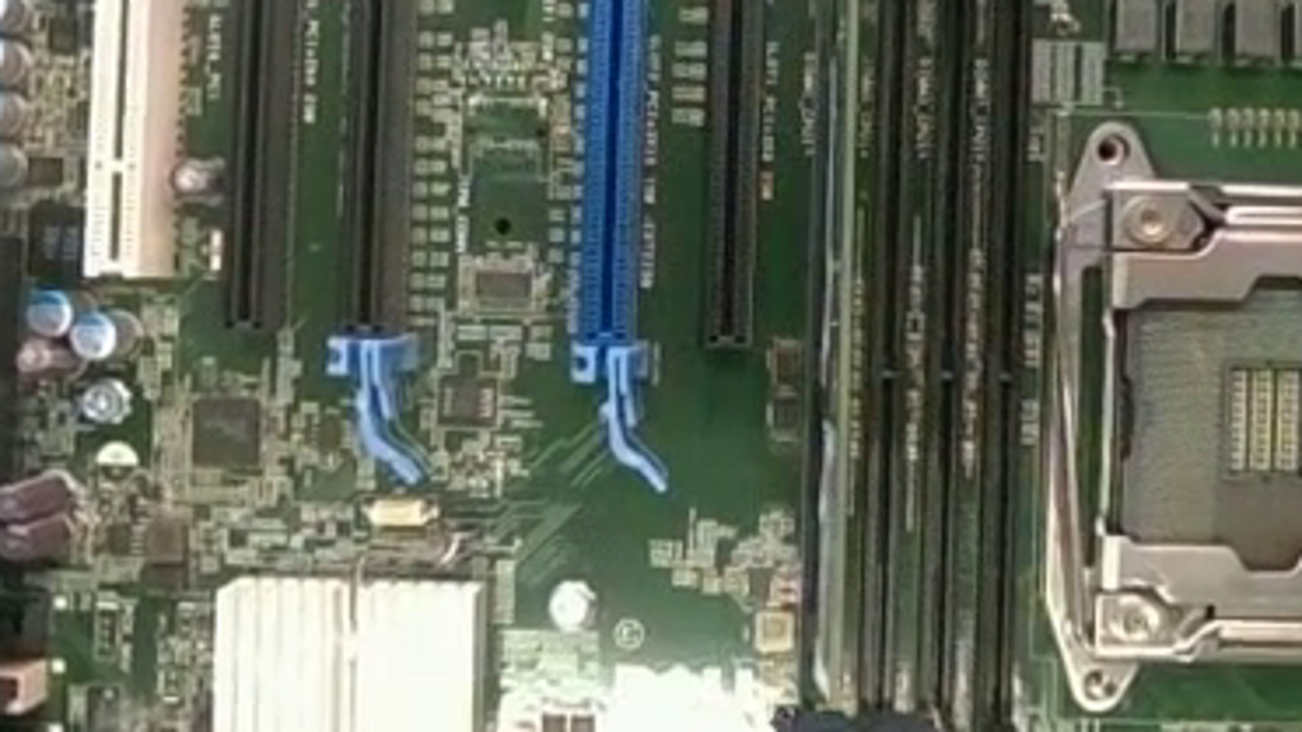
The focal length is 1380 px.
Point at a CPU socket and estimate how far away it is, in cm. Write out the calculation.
Location: (1272, 492)
Opposite edges: (1273, 662), (1279, 186)
Size in pixels = √((1279 − 1273)² + (662 − 186)²) = 476 px
True size ≈ 8.3 cm
Depth = focal length × true size ÷ size in pixels = 1380 × 8.3 ÷ 476 = 24.1 cm
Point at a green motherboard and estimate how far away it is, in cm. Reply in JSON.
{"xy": [960, 8], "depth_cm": 24.2}
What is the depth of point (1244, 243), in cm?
23.9
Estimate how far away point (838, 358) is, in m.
0.241
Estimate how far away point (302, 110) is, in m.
0.242
